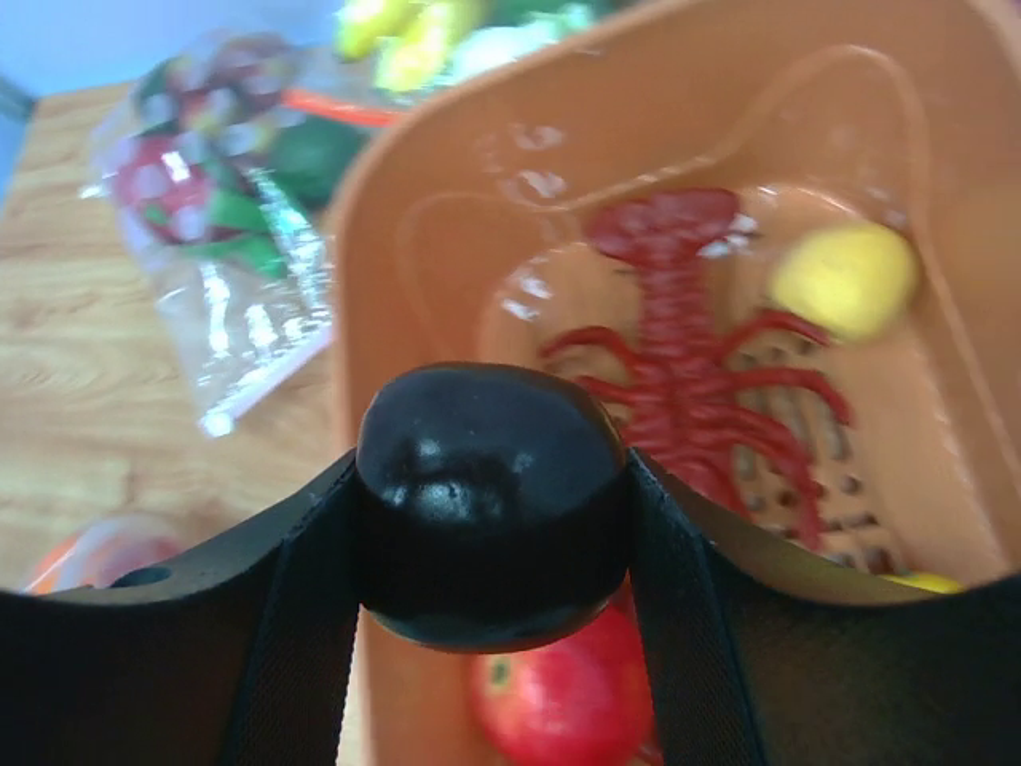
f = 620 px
> What width must the gripper clear to close on the dark toy fruit at [492, 479]?
55 mm
> Guess how far the red lobster at [688, 345] is from the lens.
321 mm
> Between the red ball at [559, 704] and the dark toy fruit at [492, 479], what's closest to the camera?
The dark toy fruit
